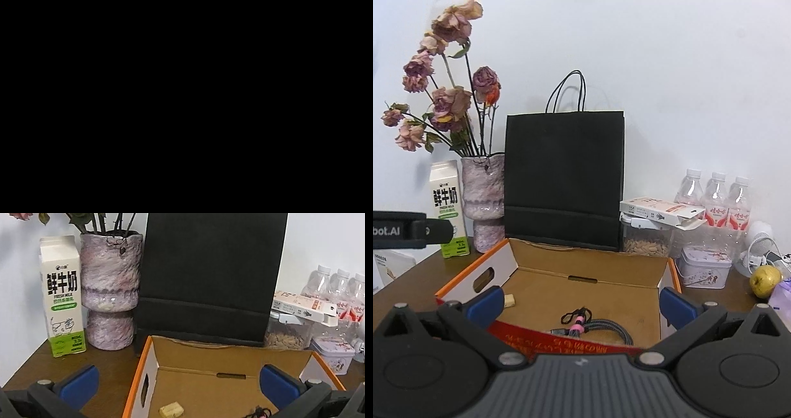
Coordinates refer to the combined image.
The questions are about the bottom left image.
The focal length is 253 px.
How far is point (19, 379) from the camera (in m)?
0.38
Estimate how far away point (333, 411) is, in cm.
7.9
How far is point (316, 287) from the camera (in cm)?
54.7
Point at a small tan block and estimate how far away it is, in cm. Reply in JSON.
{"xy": [171, 411], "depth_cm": 35.8}
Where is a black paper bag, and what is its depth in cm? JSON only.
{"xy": [211, 271], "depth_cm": 45.7}
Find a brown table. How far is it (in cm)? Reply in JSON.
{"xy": [25, 376], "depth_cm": 39.1}
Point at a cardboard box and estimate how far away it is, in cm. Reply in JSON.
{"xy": [143, 373], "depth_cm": 36.2}
